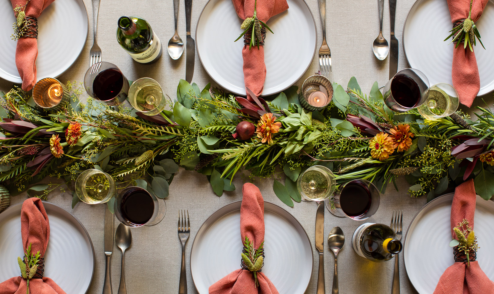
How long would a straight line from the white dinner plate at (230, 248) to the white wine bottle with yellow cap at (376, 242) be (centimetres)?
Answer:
30.7
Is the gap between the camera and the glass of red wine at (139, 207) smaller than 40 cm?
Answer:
no
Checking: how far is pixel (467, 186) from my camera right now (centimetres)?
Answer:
69.6
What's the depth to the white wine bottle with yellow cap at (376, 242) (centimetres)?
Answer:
66.8
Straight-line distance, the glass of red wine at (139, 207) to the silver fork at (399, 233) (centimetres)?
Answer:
56.4
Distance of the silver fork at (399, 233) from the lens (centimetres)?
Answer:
72.4
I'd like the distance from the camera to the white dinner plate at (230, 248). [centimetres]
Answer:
72.3
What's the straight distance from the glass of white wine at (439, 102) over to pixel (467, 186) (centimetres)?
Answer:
18.7
